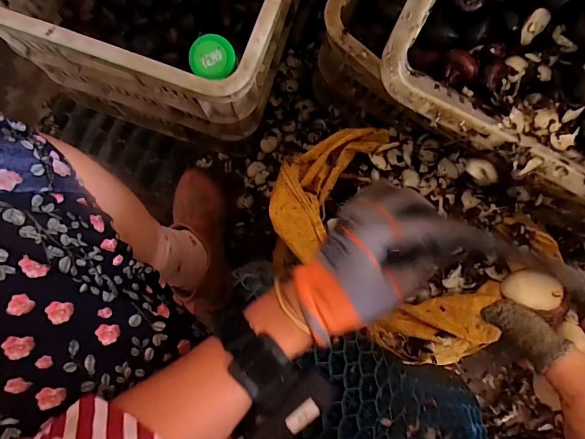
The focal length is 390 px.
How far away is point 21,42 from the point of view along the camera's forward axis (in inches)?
18.37

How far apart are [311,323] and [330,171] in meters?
0.27

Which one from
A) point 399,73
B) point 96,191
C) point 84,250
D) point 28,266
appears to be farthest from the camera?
point 399,73

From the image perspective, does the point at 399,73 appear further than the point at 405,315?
No

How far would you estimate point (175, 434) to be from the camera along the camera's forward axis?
0.23m

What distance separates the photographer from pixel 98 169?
13.00 inches

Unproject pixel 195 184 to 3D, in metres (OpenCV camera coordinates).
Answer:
(-0.159, -0.057, 0.638)

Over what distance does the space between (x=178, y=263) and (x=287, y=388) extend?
0.25m

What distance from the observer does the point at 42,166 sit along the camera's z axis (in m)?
0.24

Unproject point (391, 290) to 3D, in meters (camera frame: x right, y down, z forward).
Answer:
(0.066, 0.047, 0.259)

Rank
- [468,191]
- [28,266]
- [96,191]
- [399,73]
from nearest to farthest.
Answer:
[28,266]
[96,191]
[399,73]
[468,191]

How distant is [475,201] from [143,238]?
14.94 inches

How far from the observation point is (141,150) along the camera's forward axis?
27.51 inches

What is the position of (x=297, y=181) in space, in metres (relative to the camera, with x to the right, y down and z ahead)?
(0.006, -0.049, 0.492)

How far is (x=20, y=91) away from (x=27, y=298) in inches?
23.60

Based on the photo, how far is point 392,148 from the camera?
1.612ft

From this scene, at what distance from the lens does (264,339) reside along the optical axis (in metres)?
0.26

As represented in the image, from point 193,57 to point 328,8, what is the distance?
0.496 feet

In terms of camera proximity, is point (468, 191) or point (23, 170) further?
point (468, 191)

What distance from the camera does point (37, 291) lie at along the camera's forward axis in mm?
229

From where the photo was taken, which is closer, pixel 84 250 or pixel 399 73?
pixel 84 250

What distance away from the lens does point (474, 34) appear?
1.315ft

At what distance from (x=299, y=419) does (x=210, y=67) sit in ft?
1.11
